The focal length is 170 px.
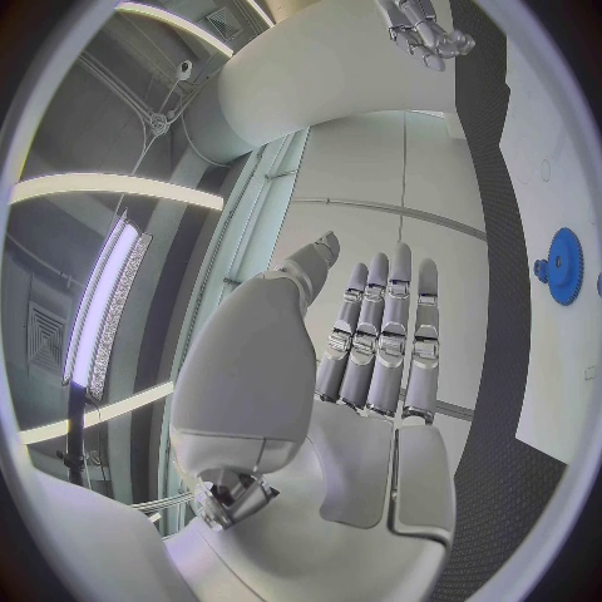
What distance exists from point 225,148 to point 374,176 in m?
1.451

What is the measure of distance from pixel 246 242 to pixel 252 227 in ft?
0.521

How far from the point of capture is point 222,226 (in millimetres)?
1570

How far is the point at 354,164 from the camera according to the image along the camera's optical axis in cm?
119.7

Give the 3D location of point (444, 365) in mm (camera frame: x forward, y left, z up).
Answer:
(651, -694, -247)

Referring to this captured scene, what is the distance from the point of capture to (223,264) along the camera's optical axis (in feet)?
5.390

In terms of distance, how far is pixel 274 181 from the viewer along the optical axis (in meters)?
1.851

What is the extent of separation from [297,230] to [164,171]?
66.01 inches

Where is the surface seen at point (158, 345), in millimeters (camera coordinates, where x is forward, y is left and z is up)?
(1393, 1516, -357)

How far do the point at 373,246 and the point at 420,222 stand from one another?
337 millimetres

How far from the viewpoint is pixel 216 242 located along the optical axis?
1.541 m

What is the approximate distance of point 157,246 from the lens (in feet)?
4.190

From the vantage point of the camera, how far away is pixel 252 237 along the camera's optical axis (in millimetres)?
1770

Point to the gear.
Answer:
[562, 264]

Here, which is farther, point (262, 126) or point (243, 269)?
point (243, 269)

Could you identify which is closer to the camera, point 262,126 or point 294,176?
point 262,126

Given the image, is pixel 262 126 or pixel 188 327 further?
pixel 188 327

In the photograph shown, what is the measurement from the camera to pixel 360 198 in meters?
1.086
